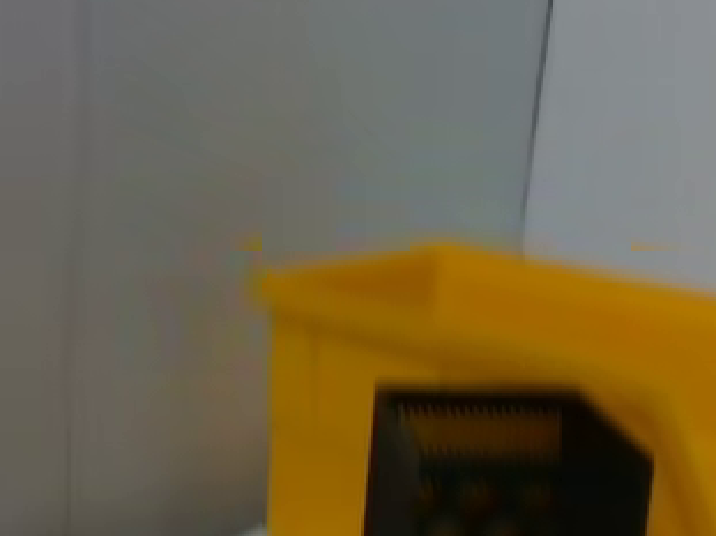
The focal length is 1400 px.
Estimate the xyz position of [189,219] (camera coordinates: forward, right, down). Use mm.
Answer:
(583, -70, -20)

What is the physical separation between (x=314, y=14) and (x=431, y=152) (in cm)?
15.0

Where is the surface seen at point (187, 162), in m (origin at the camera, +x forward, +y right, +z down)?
(0.575, -0.070, -0.044)

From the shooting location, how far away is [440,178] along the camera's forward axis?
78.0 cm

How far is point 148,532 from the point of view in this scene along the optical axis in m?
0.592

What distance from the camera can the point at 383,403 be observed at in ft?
1.503

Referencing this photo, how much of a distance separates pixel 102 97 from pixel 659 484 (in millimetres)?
243

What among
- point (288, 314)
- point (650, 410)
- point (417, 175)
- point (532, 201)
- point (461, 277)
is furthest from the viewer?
point (532, 201)

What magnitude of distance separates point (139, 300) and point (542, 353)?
0.554 feet

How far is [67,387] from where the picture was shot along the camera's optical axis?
0.532 meters

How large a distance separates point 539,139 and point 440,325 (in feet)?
1.254

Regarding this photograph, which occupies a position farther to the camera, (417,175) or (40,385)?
(417,175)

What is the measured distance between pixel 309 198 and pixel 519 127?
0.236 meters

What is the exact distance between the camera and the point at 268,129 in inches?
24.49

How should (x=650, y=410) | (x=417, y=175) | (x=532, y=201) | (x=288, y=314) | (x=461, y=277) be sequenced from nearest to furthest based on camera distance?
(x=650, y=410)
(x=288, y=314)
(x=461, y=277)
(x=417, y=175)
(x=532, y=201)

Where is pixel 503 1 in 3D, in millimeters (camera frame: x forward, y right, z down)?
(809, 80, -149)

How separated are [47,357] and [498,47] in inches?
15.34

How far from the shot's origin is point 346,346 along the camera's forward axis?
54.4cm

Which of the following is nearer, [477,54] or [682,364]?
[682,364]

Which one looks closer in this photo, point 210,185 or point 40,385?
point 40,385

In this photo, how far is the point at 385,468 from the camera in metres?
0.447

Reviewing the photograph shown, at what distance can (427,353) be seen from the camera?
51.8 cm

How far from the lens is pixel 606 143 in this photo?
861 millimetres
